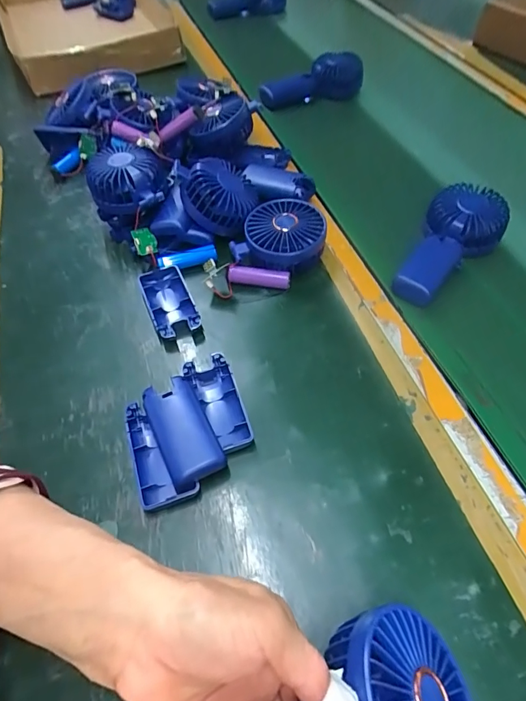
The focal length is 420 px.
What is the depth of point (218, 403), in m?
0.364
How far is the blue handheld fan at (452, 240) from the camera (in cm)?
46.4
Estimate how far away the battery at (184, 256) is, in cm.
46.6
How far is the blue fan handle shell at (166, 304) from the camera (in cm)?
43.4
